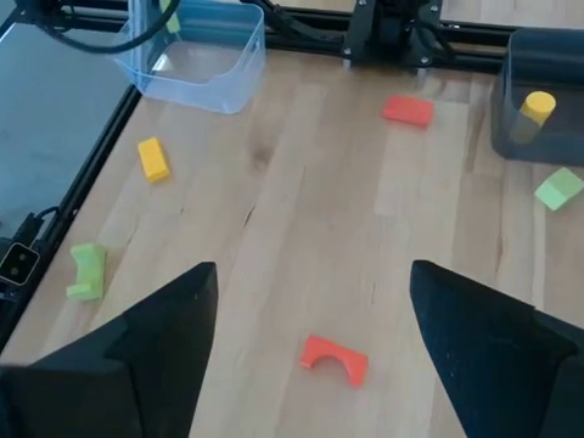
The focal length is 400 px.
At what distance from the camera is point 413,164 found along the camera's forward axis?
1.645 feet

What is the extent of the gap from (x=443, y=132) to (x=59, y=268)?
1.718ft

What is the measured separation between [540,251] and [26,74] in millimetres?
2275

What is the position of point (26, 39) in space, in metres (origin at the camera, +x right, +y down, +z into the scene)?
(-1.402, -0.946, 1.998)

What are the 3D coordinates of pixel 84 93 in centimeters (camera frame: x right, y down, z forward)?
(-96.5, -58.6, 178.3)

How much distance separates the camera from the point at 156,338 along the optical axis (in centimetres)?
6.6

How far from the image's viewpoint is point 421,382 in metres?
0.394

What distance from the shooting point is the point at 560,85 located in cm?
52.8

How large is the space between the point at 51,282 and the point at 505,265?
1.760ft

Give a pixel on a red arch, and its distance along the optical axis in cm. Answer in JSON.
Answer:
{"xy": [335, 352], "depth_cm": 38.8}

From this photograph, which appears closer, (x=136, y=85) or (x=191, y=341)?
(x=191, y=341)

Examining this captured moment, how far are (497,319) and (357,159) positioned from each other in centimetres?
45.2

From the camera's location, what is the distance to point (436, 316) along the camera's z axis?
0.094 metres

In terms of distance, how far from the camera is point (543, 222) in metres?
0.454

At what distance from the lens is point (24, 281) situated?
466mm

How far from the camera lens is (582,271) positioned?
42.5cm

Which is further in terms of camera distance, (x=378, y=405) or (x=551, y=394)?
(x=378, y=405)

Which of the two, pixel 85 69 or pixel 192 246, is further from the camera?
pixel 85 69
